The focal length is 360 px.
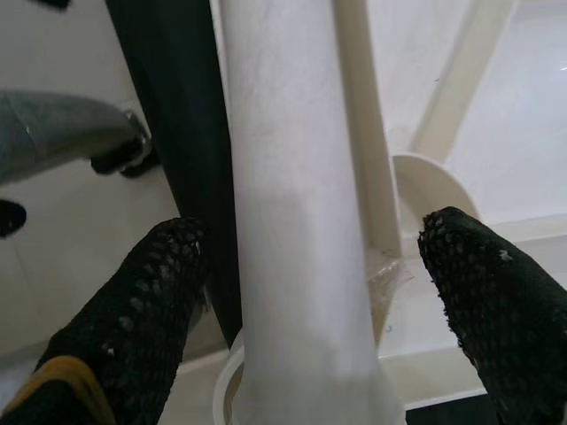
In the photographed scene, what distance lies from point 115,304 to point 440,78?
0.534 feet

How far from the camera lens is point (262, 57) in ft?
0.38

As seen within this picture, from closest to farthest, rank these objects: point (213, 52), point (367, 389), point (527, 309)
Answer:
point (527, 309), point (367, 389), point (213, 52)

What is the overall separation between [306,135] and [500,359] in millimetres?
78

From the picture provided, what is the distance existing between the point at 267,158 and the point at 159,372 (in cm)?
6.8

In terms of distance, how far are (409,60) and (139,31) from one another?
125 mm

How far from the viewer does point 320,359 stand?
9.7 cm

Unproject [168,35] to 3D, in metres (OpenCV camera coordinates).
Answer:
(-0.052, -0.078, 0.162)

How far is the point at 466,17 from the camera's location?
159 mm

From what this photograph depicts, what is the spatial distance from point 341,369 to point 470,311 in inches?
1.49

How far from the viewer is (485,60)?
16.1 cm

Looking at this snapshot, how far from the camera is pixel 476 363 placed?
79 millimetres

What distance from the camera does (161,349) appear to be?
6.9cm

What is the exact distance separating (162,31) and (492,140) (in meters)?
0.16

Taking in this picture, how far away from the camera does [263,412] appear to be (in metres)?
0.09

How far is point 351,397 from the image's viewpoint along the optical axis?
92mm

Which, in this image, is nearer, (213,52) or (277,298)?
(277,298)

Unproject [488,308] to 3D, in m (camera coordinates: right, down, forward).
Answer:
(0.042, 0.021, 0.073)

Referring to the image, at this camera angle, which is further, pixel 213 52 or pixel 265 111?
pixel 213 52

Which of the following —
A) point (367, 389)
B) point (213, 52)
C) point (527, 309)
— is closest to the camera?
point (527, 309)

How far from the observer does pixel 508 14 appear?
16.0 cm

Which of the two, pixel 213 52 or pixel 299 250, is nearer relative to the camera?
pixel 299 250

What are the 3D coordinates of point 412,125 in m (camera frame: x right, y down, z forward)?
(0.061, -0.038, 0.167)
